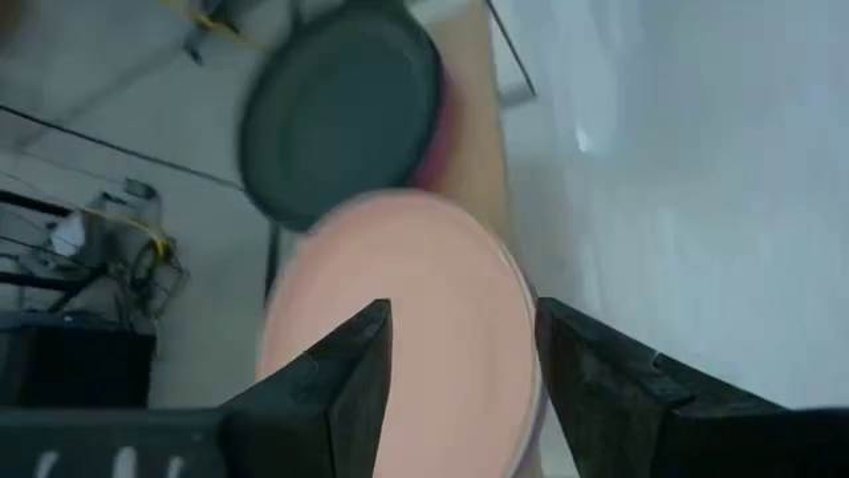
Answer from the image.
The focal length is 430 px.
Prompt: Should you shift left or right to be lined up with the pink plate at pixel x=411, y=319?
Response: left

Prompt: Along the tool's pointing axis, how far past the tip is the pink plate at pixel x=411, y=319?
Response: 16.1 centimeters

